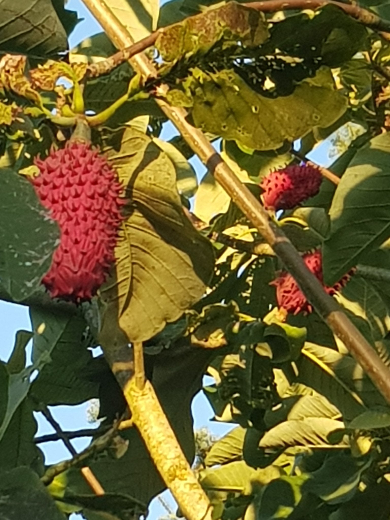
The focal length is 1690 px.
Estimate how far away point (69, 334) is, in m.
1.31
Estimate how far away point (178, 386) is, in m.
1.40
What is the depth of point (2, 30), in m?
1.14
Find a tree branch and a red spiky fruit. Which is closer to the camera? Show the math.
Tree branch: pixel (82, 456), depth ~ 116.1 cm
Red spiky fruit: pixel (80, 218), depth ~ 105.2 cm
Comparison: 105.2 < 116.1
Closer: red spiky fruit
